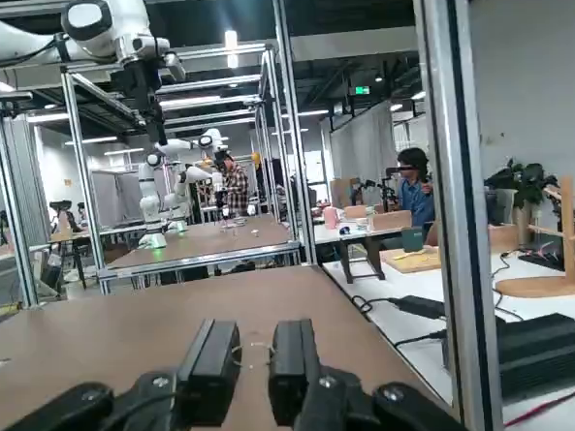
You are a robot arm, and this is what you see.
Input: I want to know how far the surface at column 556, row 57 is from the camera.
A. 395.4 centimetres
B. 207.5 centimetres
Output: A
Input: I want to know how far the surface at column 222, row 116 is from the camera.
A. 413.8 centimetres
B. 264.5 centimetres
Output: A
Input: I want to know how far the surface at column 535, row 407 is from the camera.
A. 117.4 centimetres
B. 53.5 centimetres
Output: B
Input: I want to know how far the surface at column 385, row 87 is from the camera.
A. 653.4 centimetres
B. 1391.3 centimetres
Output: A
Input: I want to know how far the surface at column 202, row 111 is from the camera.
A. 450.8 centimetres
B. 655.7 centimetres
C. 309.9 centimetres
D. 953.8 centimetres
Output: A
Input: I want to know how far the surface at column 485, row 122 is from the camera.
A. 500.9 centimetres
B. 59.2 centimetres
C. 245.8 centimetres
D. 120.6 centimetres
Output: A
